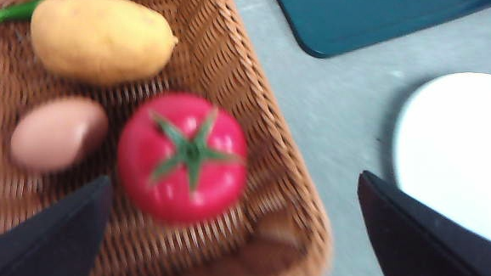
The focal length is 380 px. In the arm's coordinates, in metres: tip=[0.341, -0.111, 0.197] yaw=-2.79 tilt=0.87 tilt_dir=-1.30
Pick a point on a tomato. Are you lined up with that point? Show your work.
Tomato: pixel (181, 155)
Spot straight below the gripper: (215, 250)
Offset right in the image ≈ -0.023 m
Offset up in the image ≈ 0.041 m
Image right, in the arm's axes = (cos(yaw), sin(yaw)) = (cos(-2.79), sin(-2.79)) = (-0.939, -0.344)
Image up, in the arm's axes = (-sin(yaw), cos(yaw)) = (0.344, -0.939)
Move = offset right × image right + offset up × image up = -0.023 × (-0.939, -0.344) + 0.041 × (0.344, -0.939) = (0.036, -0.031) m
Goal = tip + move = (0.341, -0.111) + (0.036, -0.031) = (0.377, -0.142) m
Distance to move = √(0.036² + (-0.031)²) = 0.048 m
Lined up (within 0.02 m)? 0.048 ≥ 0.02, so no
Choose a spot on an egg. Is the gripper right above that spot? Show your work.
Egg: pixel (59, 132)
Spot straight below the gripper: (215, 250)
Offset right in the image ≈ -0.103 m
Offset up in the image ≈ 0.063 m
Image right, in the arm's axes = (cos(yaw), sin(yaw)) = (cos(-2.79), sin(-2.79)) = (-0.939, -0.344)
Image up, in the arm's axes = (-sin(yaw), cos(yaw)) = (0.344, -0.939)
Move = offset right × image right + offset up × image up = -0.103 × (-0.939, -0.344) + 0.063 × (0.344, -0.939) = (0.118, -0.024) m
Goal = tip + move = (0.341, -0.111) + (0.118, -0.024) = (0.459, -0.135) m
Distance to move = √(0.118² + (-0.024)²) = 0.120 m
Lined up (within 0.02 m)? 0.120 ≥ 0.02, so no
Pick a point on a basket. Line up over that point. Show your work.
Basket: pixel (239, 49)
Spot straight below the gripper: (215, 250)
Offset right in the image ≈ 0.011 m
Offset up in the image ≈ 0.124 m
Image right, in the arm's axes = (cos(yaw), sin(yaw)) = (cos(-2.79), sin(-2.79)) = (-0.939, -0.344)
Image up, in the arm's axes = (-sin(yaw), cos(yaw)) = (0.344, -0.939)
Move = offset right × image right + offset up × image up = 0.011 × (-0.939, -0.344) + 0.124 × (0.344, -0.939) = (0.032, -0.120) m
Goal = tip + move = (0.341, -0.111) + (0.032, -0.120) = (0.373, -0.231) m
Distance to move = √(0.032² + (-0.120)²) = 0.124 m
Already lined up (within 0.02 m)? 0.124 ≥ 0.02, so no
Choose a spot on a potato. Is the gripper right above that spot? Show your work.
Potato: pixel (101, 37)
Spot straight below the gripper: (215, 250)
Offset right in the image ≈ -0.081 m
Offset up in the image ≈ 0.120 m
Image right, in the arm's axes = (cos(yaw), sin(yaw)) = (cos(-2.79), sin(-2.79)) = (-0.939, -0.344)
Image up, in the arm's axes = (-sin(yaw), cos(yaw)) = (0.344, -0.939)
Move = offset right × image right + offset up × image up = -0.081 × (-0.939, -0.344) + 0.120 × (0.344, -0.939) = (0.117, -0.085) m
Goal = tip + move = (0.341, -0.111) + (0.117, -0.085) = (0.458, -0.196) m
Distance to move = √(0.117² + (-0.085)²) = 0.145 m
Lined up (within 0.02 m)? 0.145 ≥ 0.02, so no
